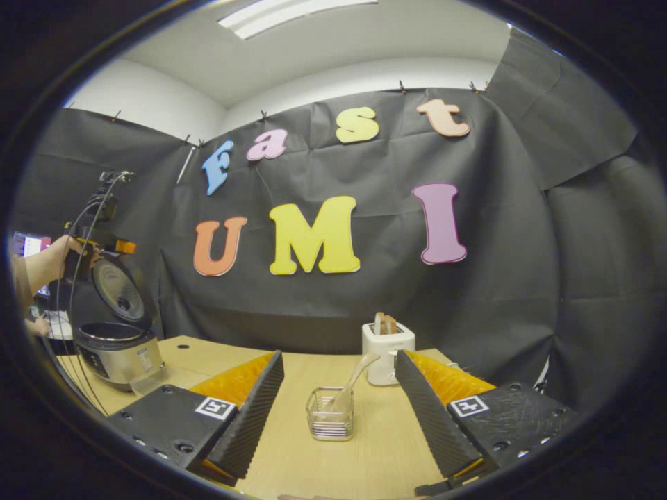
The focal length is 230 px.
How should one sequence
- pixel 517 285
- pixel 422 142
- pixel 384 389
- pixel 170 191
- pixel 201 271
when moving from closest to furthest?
pixel 384 389
pixel 517 285
pixel 422 142
pixel 201 271
pixel 170 191

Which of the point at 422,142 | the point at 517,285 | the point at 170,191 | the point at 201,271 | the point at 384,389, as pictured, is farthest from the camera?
the point at 170,191

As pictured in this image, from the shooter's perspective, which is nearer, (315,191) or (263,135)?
(315,191)

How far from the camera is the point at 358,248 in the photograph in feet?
2.614

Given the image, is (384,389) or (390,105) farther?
(390,105)

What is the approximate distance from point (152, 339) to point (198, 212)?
87.9cm

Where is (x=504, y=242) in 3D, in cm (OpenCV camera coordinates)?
(59.3, -4.6, 63.5)

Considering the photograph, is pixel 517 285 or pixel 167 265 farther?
pixel 167 265

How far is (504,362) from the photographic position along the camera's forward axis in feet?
1.782

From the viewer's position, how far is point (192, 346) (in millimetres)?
762

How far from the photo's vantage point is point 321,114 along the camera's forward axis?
3.275ft

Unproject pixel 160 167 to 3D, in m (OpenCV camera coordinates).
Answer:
(-1.174, -0.685, 1.129)

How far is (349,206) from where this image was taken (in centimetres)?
83.6

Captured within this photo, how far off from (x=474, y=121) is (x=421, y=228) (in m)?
0.653

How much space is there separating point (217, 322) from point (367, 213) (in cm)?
82.8

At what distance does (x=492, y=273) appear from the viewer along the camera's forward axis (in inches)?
25.20

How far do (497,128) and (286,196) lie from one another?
1003mm

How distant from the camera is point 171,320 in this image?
0.961 meters

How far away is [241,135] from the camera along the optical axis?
1172 mm

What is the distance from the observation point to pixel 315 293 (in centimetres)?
80.4

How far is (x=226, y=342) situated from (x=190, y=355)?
21.9 cm

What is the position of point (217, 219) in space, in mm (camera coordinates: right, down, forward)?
(-575, -184, 1030)

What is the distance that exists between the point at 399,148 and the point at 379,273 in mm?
576
